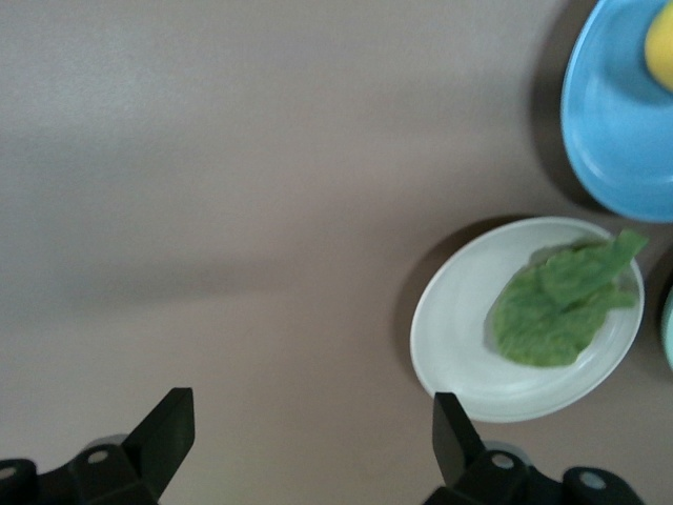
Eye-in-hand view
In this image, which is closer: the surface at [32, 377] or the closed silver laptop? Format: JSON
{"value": null}

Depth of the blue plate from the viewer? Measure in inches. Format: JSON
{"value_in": 11.8}

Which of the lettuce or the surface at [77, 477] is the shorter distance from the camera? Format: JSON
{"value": "surface at [77, 477]"}

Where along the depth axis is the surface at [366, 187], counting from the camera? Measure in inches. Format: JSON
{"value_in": 12.3}

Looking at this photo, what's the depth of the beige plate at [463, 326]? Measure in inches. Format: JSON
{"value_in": 14.2}

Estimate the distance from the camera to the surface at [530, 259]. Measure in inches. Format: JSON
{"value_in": 13.3}

